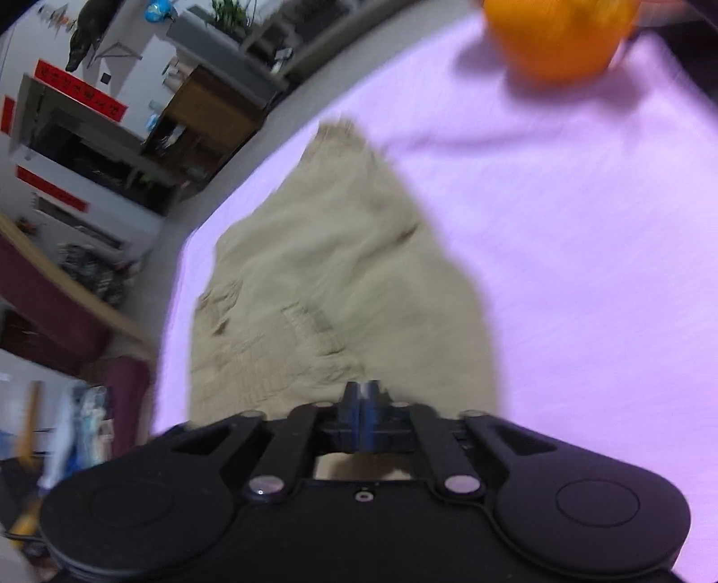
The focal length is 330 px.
<question>Work out which of the spot at pixel (127,252) and the spot at pixel (264,344) is closer to the camera.</question>
<answer>The spot at pixel (264,344).</answer>
<question>Work out which of the spot at pixel (498,67) and the spot at pixel (533,180) is closer to the camera.</question>
<answer>The spot at pixel (533,180).</answer>
<question>Work out which of the spot at pixel (579,239) and the spot at pixel (149,343) is closer to the camera.</question>
<answer>The spot at pixel (579,239).</answer>
